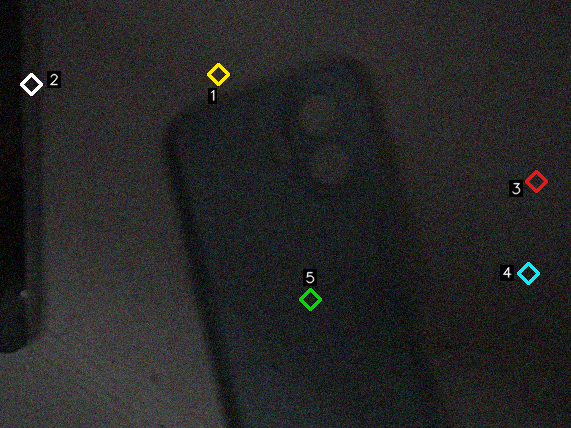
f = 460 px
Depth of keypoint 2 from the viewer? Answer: 7.2 in.
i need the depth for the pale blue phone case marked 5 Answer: 6.9 in.
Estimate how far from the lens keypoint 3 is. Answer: 7.0 in.
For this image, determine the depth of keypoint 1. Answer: 7.1 in.
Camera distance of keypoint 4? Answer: 6.9 in.
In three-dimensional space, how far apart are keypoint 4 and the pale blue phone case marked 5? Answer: 2.8 in.
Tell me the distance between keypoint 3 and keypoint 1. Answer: 4.6 in.
